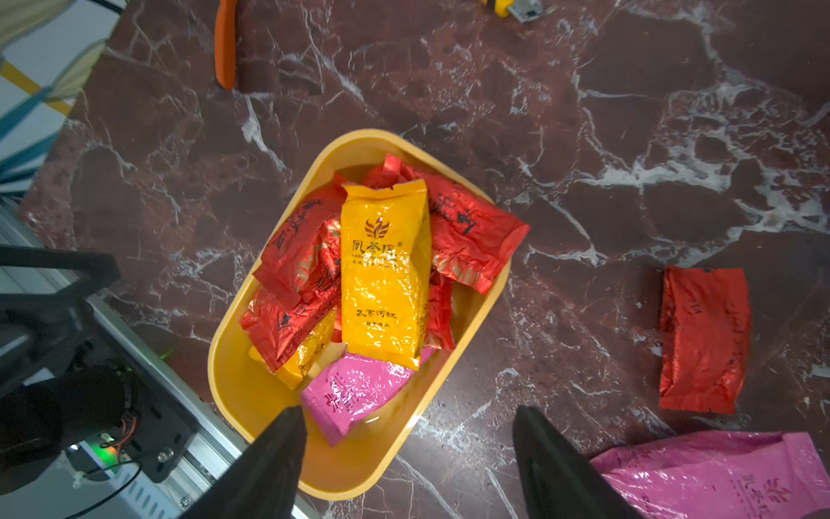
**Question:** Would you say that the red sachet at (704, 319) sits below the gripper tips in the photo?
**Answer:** No.

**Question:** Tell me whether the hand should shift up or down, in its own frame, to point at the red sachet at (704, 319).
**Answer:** Down.

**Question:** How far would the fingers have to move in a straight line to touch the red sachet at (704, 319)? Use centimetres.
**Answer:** 24.6 cm.

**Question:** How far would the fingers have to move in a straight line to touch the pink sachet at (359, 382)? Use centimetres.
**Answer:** 16.4 cm.

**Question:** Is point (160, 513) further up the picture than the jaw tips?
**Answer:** No.

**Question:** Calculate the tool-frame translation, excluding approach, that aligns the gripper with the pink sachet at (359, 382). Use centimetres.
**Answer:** 4.3 cm left, 11.1 cm down.

